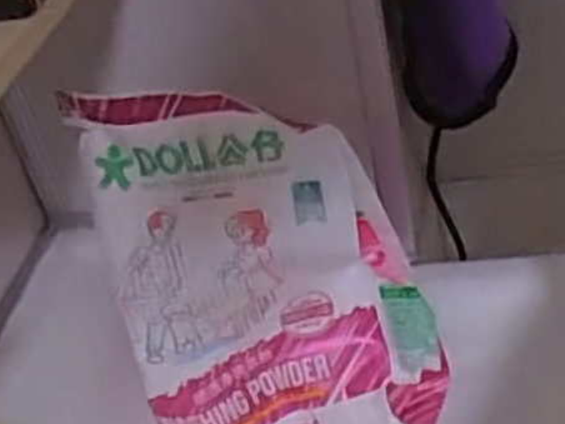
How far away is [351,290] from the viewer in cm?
50.2

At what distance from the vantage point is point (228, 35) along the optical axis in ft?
1.949

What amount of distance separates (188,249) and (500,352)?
0.206 m

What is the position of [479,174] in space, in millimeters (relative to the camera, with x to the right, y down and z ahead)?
(170, -33, 808)

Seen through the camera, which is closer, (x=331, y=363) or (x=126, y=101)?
(x=126, y=101)

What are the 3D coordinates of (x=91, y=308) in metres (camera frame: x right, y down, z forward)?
(-0.109, 0.056, 0.570)

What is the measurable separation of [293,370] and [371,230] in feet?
0.300

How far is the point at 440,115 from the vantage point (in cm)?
65.3

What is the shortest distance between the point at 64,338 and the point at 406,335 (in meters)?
0.196

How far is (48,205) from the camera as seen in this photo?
0.586 meters

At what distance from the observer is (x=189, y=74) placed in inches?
24.24

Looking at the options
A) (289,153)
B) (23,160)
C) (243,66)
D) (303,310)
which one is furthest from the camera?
(243,66)

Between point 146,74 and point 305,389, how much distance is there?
0.746 feet

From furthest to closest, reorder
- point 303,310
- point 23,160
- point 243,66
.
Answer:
point 243,66 > point 23,160 > point 303,310

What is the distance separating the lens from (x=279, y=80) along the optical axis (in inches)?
25.20

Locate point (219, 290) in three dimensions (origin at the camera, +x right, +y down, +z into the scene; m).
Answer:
(-0.029, 0.038, 0.460)

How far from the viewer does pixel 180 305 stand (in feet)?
1.519

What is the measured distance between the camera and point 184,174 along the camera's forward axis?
17.82 inches

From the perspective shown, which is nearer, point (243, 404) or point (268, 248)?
point (268, 248)

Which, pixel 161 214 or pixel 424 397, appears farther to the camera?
pixel 424 397

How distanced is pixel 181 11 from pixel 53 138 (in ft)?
0.354

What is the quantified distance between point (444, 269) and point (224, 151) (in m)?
0.194

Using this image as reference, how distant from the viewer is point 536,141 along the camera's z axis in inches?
31.75
